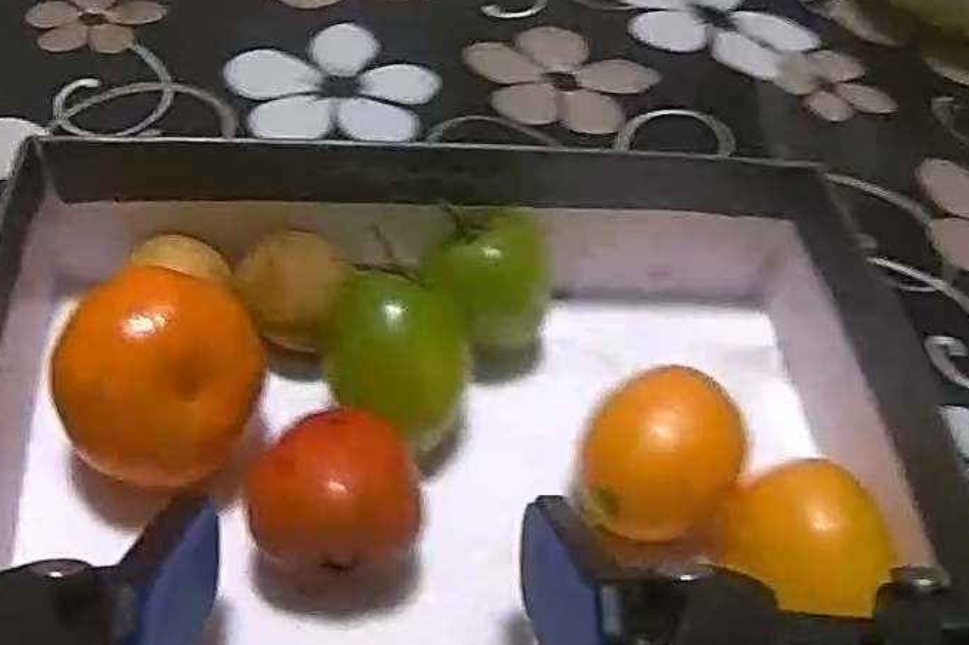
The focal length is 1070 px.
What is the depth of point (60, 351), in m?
0.179
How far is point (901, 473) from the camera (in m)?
0.186
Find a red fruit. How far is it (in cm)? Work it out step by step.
Pixel: (330, 487)
Opposite edges: (248, 520), (414, 465)
Apparent size = sqrt((414 - 248)**2 + (520 - 465)**2) = 175 px
Real size ~ 2.9 cm
Depth = focal length * real size / apparent size = 1070 * 2.9 / 175 = 17.7 cm
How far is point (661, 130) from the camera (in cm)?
29.7
